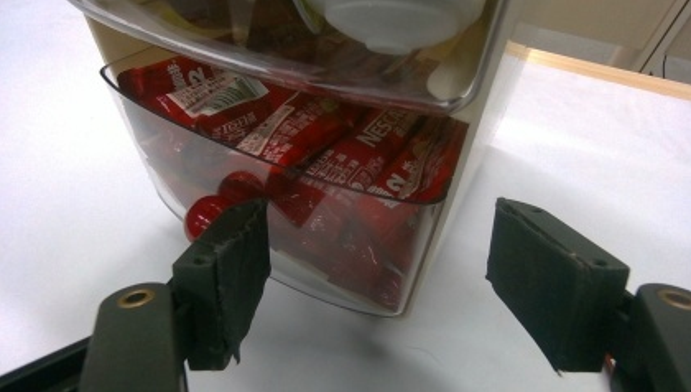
Seen from the camera, the red knob at column 203, row 214 lies at a depth of 3.6 inches.
Seen from the camera, the spot at column 375, row 15 lies at a depth of 2.5 inches.
Seen from the camera, the spot at column 316, row 88 lies at a depth of 2.9 inches.
Seen from the camera, the spot at column 561, row 289 lies at a depth of 2.7 inches.
Seen from the camera, the spot at column 63, row 132 lies at a depth of 8.9 inches.
